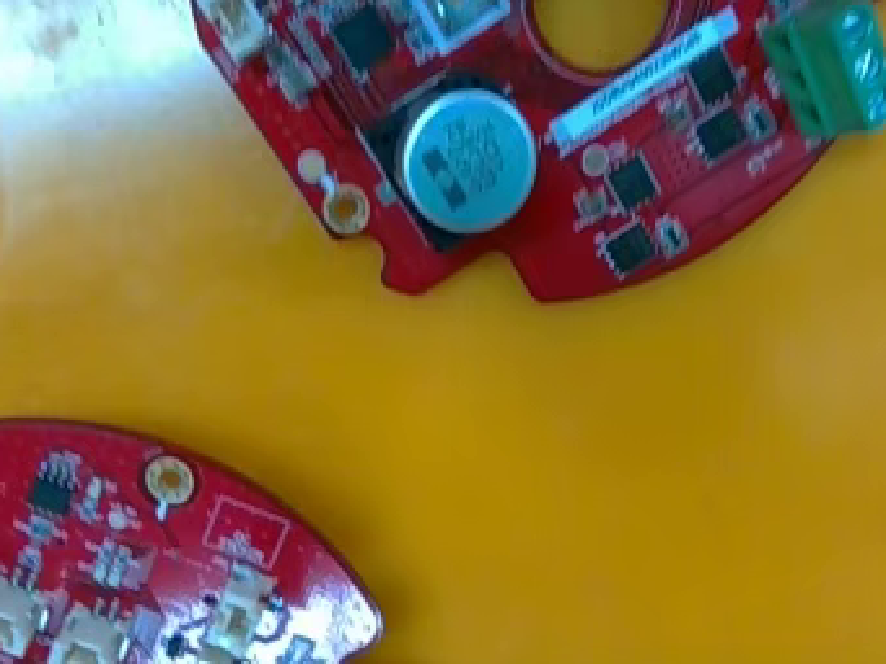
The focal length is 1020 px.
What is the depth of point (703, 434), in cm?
15.0
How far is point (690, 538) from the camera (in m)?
0.153
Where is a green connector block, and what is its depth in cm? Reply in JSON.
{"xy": [832, 66], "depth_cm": 12.4}
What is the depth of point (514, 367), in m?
0.145
